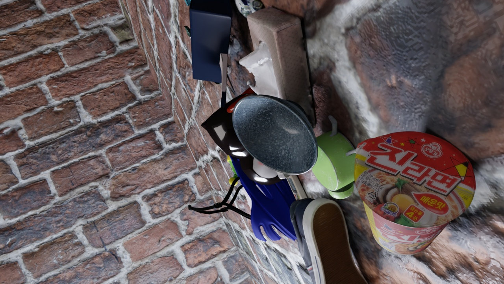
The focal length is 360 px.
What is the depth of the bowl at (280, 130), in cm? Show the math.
Edges: (236, 134), (314, 134)
True span ≈ 11.2 cm
Span in pixels = 314 - 236 = 78 px
Distance = focal length * true span / span in pixels = 360 * 11.2 / 78 = 51.7 cm
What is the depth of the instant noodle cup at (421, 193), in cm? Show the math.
Edges: (412, 131), (412, 254)
True span ≈ 12.4 cm
Span in pixels = 254 - 131 = 123 px
Distance = focal length * true span / span in pixels = 360 * 12.4 / 123 = 36.3 cm
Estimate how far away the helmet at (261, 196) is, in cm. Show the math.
Edges: (189, 206), (296, 238)
True span ≈ 25.1 cm
Span in pixels = sqrt((296 - 189)^2 + (238 - 206)^2) = 112 px
Distance = focal length * true span / span in pixels = 360 * 25.1 / 112 = 80.7 cm
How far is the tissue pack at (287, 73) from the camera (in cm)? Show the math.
Edges: (287, 13), (313, 125)
True span ≈ 17.5 cm
Span in pixels = sqrt((313 - 287)^2 + (125 - 13)^2) = 115 px
Distance = focal length * true span / span in pixels = 360 * 17.5 / 115 = 54.8 cm
